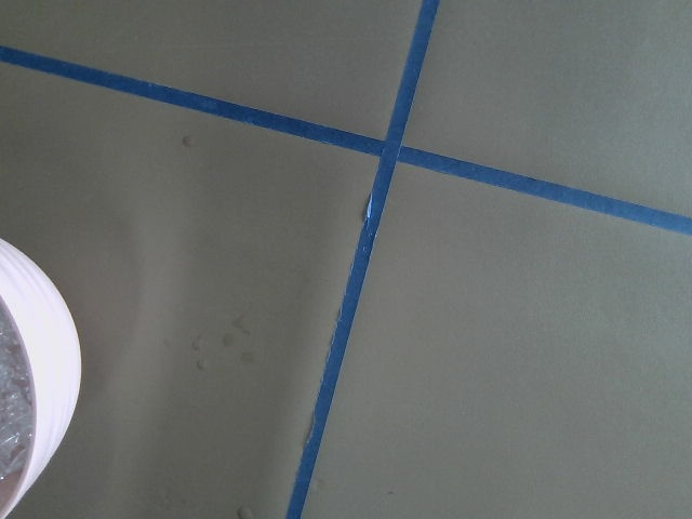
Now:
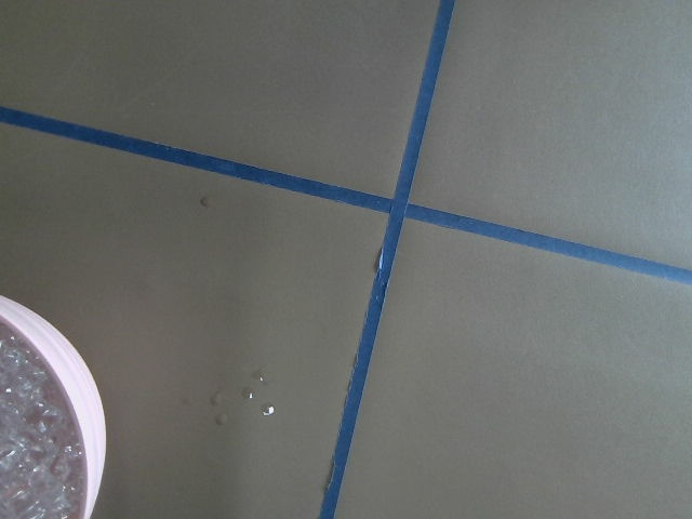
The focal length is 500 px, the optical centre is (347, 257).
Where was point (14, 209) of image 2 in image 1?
[10, 147]
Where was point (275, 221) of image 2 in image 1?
[257, 163]
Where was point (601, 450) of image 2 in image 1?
[616, 433]
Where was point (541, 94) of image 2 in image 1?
[566, 16]
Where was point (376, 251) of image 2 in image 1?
[364, 198]
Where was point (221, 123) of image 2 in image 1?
[203, 58]
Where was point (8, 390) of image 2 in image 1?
out of view
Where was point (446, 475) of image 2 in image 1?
[433, 442]
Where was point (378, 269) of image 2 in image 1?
[366, 218]
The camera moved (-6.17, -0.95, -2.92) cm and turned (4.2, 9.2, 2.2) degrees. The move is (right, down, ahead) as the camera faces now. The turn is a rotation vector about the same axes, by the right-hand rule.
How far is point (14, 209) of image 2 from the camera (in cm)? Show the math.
Match in image 1: (10, 147)
Lens distortion: small
With the camera's turn undone = (10, 147) rotated by (-4.2, -9.2, -2.2) degrees = (-120, 189)
Parallax in x = -120 - 14 = -134 px
Pixels from centre = -120 - 347 = -467 px
Depth = (focal length * move right - pixels from centre * move ahead) / parallax = (500 * (-6.17) - (-467) * (-2.92)) / (-134) = (-3085 - 1363.64) / (-134) = -4448.64 / (-134) = 33.2 cm
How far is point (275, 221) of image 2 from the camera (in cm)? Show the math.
Match in image 1: (257, 163)
Lens distortion: small
With the camera's turn undone = (257, 163) rotated by (-4.2, -9.2, -2.2) degrees = (169, 203)
Parallax in x = 169 - 275 = -106 px
Pixels from centre = 169 - 347 = -178 px
Depth = (focal length * move right - pixels from centre * move ahead) / parallax = (500 * (-6.17) - (-178) * (-2.92)) / (-106) = (-3085 - 519.76) / (-106) = -3604.76 / (-106) = 34.0 cm
